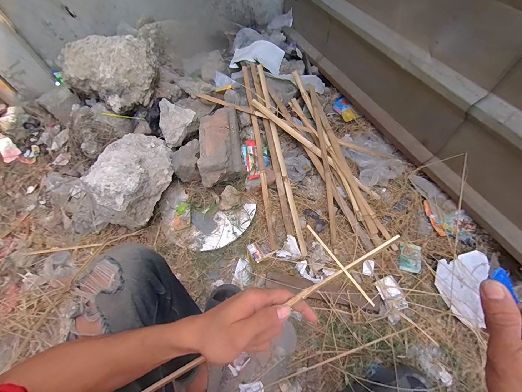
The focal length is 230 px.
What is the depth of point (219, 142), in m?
0.867
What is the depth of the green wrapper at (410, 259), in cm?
78.9
